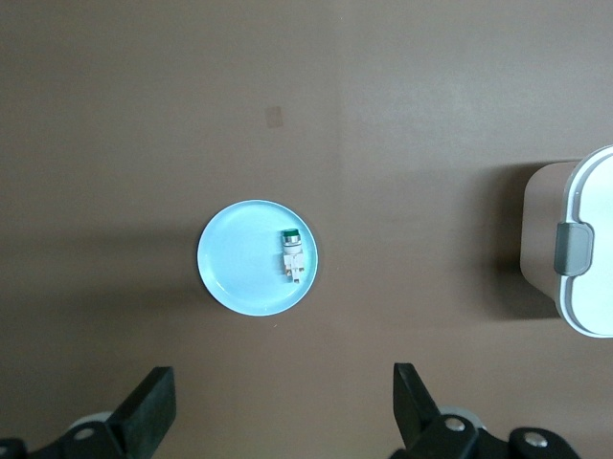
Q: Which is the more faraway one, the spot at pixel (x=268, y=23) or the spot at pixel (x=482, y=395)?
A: the spot at pixel (x=482, y=395)
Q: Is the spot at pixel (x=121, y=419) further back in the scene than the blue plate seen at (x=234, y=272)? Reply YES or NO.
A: NO
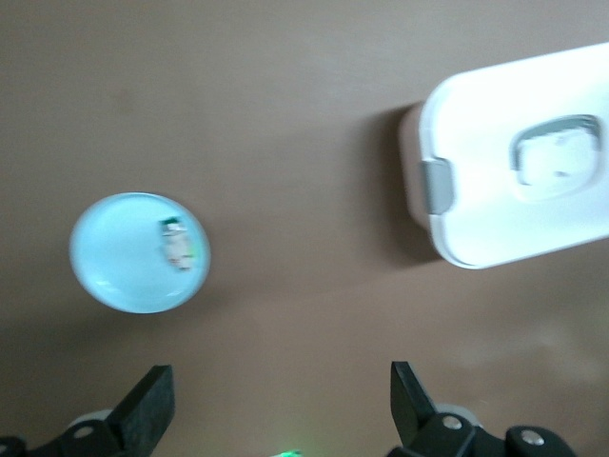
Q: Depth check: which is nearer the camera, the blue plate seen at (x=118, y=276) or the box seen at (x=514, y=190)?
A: the box
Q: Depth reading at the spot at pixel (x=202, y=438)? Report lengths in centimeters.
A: approx. 64.1 cm
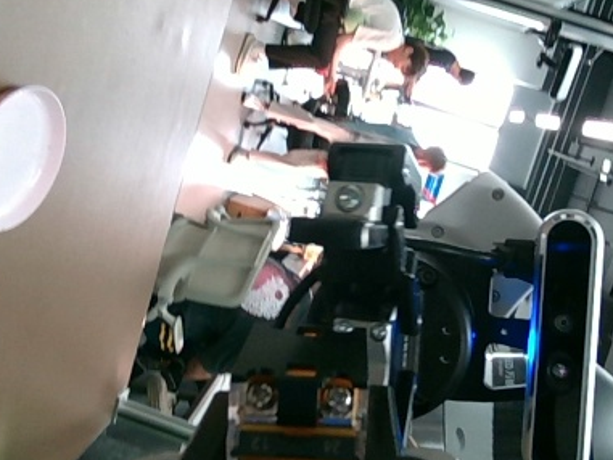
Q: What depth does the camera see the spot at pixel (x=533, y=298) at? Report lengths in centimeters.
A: approx. 21.3 cm
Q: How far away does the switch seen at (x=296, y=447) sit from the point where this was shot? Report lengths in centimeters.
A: approx. 13.1 cm
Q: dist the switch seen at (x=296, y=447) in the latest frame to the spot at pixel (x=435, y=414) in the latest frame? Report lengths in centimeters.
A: approx. 10.4 cm
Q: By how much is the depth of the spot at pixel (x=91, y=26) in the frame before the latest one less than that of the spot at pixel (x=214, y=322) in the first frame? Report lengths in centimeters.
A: 13.2 cm
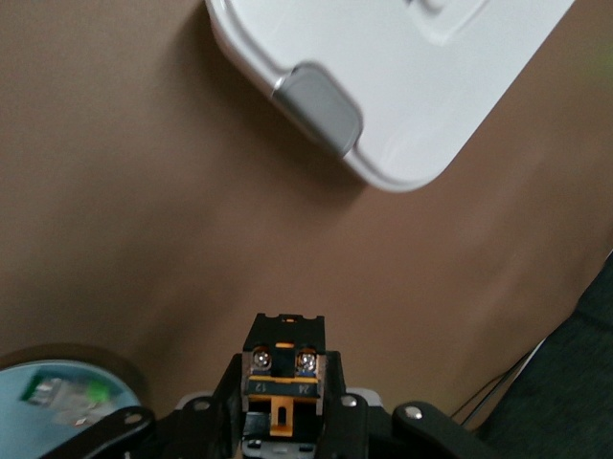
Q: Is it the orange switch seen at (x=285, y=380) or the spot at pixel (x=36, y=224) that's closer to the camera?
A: the orange switch seen at (x=285, y=380)
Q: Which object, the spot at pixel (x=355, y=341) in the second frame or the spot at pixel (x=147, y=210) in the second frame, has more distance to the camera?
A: the spot at pixel (x=355, y=341) in the second frame
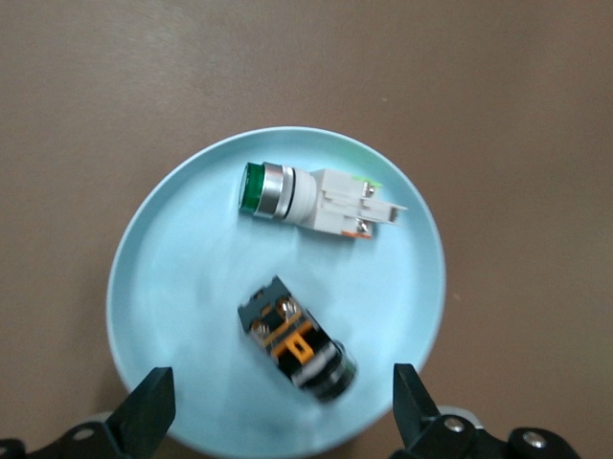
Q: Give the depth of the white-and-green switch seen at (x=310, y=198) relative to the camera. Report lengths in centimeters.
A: approx. 18.3 cm
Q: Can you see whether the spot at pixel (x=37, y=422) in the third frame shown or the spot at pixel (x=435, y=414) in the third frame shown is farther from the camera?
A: the spot at pixel (x=37, y=422) in the third frame shown
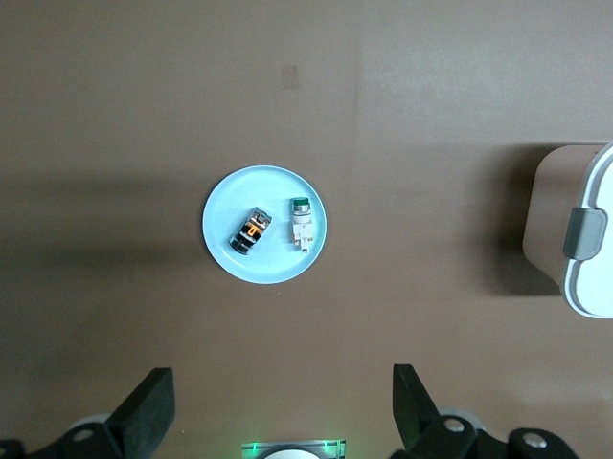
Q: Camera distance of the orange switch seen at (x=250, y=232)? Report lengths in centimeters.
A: approx. 53.7 cm
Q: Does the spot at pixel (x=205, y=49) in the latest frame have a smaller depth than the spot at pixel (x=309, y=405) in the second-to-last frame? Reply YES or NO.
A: NO
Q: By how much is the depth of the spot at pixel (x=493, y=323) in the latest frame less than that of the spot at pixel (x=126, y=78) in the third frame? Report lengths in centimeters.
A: 36.4 cm
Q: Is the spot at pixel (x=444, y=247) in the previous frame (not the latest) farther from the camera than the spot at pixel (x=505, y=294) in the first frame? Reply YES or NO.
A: NO
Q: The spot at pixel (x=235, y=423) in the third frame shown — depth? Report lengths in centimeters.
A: approx. 13.5 cm
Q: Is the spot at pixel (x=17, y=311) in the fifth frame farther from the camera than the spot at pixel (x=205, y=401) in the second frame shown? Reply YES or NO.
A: NO
